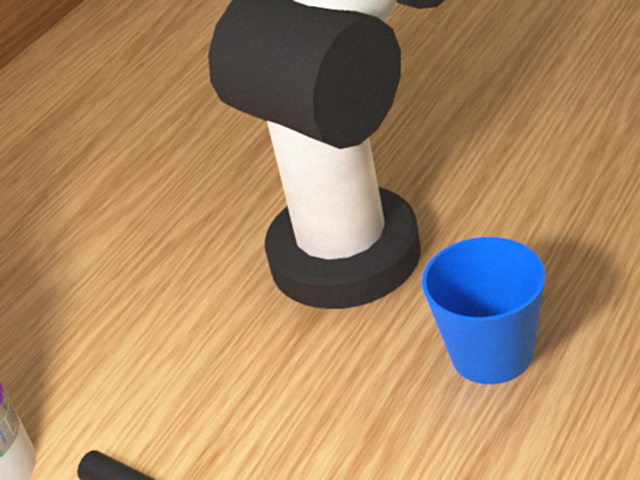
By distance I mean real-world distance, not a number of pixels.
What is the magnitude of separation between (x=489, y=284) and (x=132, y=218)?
0.379 metres

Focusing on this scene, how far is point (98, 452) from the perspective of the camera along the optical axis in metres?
0.894

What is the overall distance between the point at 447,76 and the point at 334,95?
0.389 metres

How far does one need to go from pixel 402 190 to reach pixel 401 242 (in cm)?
11.9

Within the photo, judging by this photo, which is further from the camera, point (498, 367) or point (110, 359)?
point (110, 359)

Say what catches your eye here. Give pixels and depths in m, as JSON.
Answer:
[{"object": "cup", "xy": [486, 292], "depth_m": 0.934}]

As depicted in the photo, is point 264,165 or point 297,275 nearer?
point 297,275

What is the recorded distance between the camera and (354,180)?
95.1 cm

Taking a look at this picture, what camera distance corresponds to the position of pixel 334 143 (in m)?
0.889

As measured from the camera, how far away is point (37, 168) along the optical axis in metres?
1.236

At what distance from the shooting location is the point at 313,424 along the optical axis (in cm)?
90.8

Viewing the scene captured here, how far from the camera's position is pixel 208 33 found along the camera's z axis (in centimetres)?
138.7

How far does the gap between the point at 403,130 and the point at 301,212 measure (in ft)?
0.788

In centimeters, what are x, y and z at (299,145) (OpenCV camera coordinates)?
(-1.6, -7.2, 92.2)

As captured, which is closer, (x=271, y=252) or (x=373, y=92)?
(x=373, y=92)

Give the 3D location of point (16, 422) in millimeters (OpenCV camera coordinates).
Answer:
(-227, 136, 899)

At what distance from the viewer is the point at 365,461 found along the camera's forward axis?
873 millimetres

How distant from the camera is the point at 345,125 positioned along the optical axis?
0.892 m
